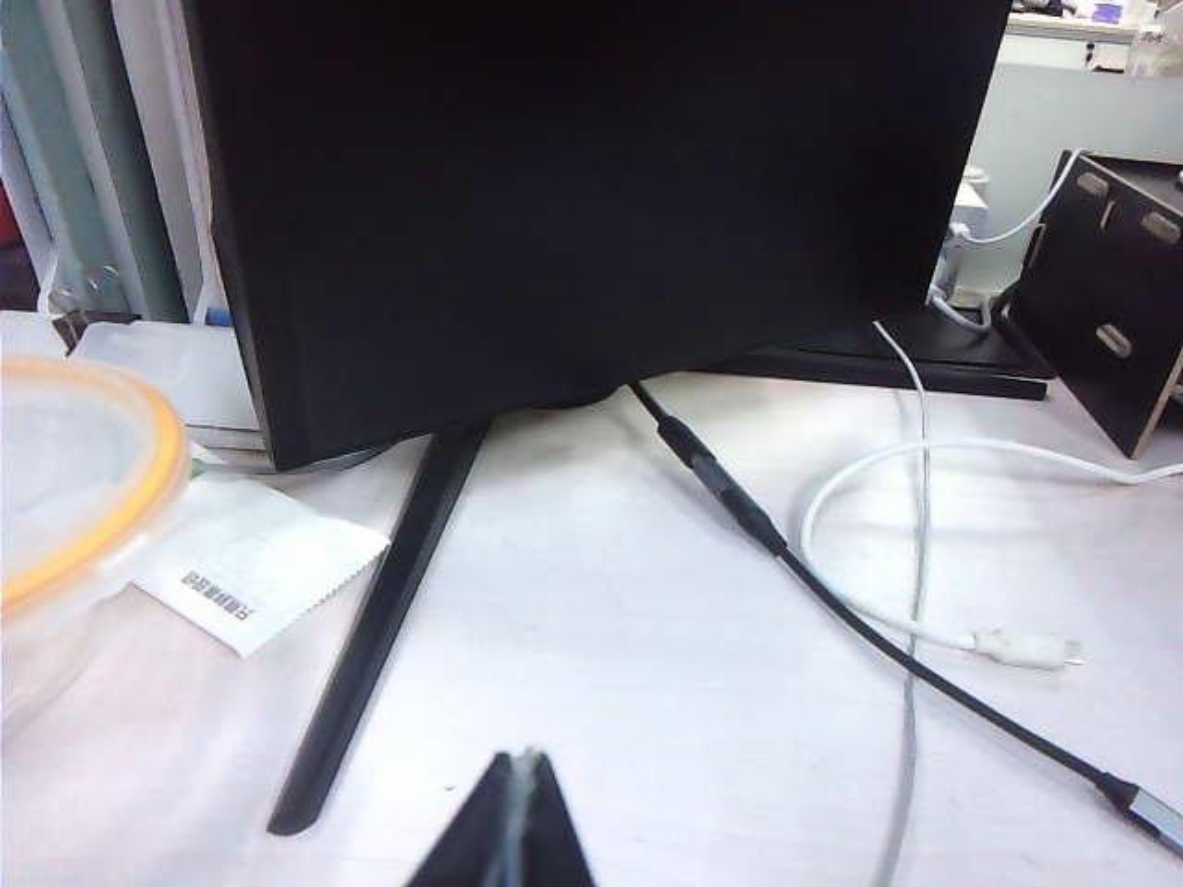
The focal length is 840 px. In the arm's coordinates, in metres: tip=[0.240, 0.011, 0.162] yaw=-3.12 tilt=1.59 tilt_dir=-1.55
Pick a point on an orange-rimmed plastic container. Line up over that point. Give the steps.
Orange-rimmed plastic container: at (74, 501)
Where the gripper would land: below the picture
Error right in the picture ≈ -0.140 m
Error up in the picture ≈ 0.139 m
Picture right, in the arm's axes = (cos(yaw), sin(yaw)) = (cos(-3.12), sin(-3.12)) = (-1.000, -0.022)
Picture up, in the arm's axes = (-sin(yaw), cos(yaw)) = (0.022, -1.000)
Move = error right · picture right + error up · picture up = -0.140 · (-1.000, -0.022) + 0.139 · (0.022, -1.000) = (0.143, -0.136) m
New position = tip + move = (0.240, 0.011) + (0.143, -0.136) = (0.383, -0.125) m
Length of the move = √(0.143² + (-0.136)²) = 0.197 m
Lined up before moving (within 0.02 m)? 0.197 ≥ 0.02, so no
